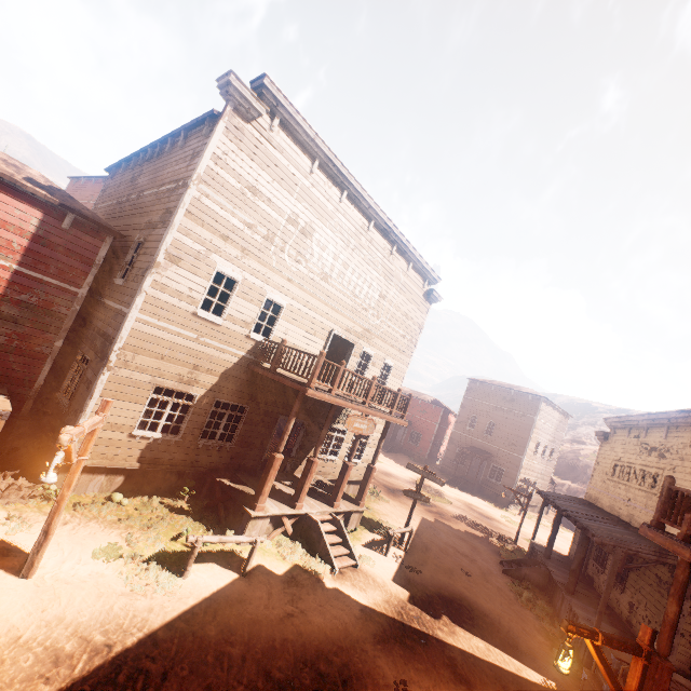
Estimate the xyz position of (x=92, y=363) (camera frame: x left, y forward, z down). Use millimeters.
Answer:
(7128, 9727, 502)

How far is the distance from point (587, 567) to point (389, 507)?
9606 mm

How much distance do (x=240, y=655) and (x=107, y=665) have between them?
7.10ft

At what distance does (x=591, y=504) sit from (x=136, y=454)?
820 inches

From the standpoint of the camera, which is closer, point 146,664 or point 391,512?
point 146,664

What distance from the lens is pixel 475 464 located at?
4300 centimetres

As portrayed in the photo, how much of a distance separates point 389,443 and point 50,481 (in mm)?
37445

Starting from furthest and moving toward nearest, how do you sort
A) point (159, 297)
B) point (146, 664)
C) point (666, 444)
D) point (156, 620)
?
1. point (666, 444)
2. point (159, 297)
3. point (156, 620)
4. point (146, 664)

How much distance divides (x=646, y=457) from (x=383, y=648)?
45.5 feet

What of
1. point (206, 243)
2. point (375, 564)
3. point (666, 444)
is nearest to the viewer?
point (206, 243)

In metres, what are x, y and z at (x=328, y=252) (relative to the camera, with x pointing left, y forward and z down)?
(0.66, 13.70, -3.70)

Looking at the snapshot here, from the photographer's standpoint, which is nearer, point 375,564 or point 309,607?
point 309,607

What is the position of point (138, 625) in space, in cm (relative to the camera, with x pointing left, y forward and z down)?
(368, 615, 499)

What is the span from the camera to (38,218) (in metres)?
9.62

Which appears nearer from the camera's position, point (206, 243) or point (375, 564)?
point (206, 243)

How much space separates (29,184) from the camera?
9352 mm

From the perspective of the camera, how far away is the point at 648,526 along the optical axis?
23.4 ft

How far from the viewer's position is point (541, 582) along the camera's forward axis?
49.8 ft

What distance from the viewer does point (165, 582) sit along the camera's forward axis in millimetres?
7332

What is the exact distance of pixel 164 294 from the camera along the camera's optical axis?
9.66 metres

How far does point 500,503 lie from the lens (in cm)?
3284

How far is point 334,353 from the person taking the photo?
1672 cm

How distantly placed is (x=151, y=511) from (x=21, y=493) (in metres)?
2.94
